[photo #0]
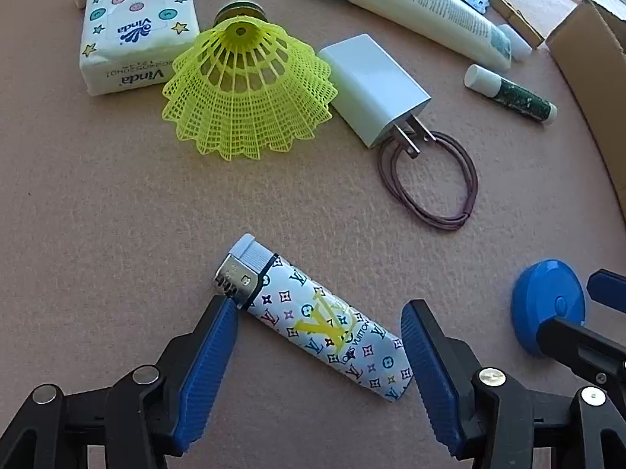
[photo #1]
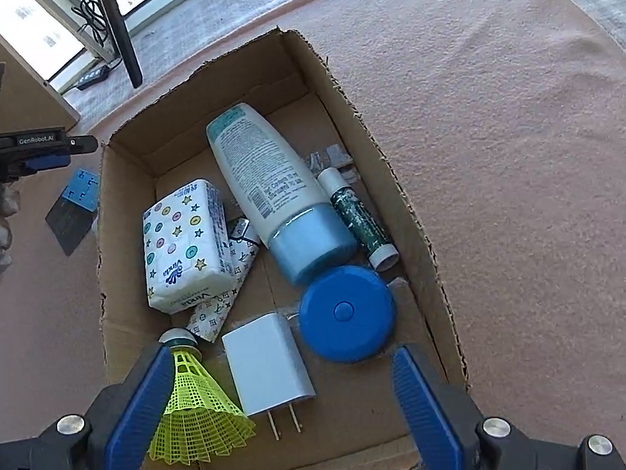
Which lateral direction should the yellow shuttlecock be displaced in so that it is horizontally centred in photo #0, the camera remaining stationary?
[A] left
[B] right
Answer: B
